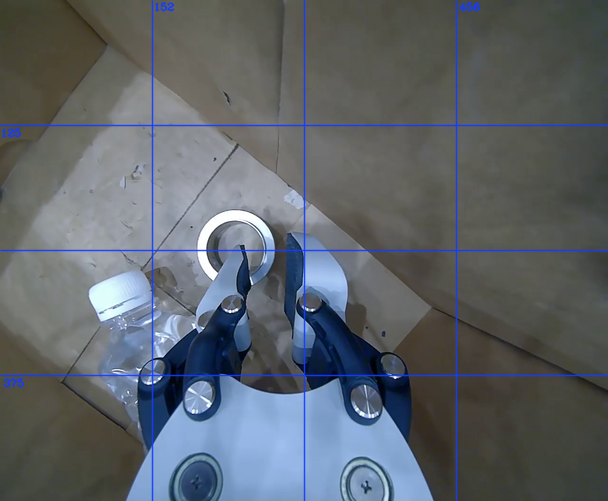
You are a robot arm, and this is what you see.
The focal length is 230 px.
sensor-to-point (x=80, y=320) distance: 15.8 centimeters
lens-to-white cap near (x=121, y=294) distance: 12.4 centimeters
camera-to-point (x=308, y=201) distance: 15.4 centimeters
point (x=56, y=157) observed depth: 15.0 centimeters
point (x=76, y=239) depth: 15.4 centimeters
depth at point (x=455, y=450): 9.7 centimeters
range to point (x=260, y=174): 15.6 centimeters
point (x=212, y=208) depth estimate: 15.6 centimeters
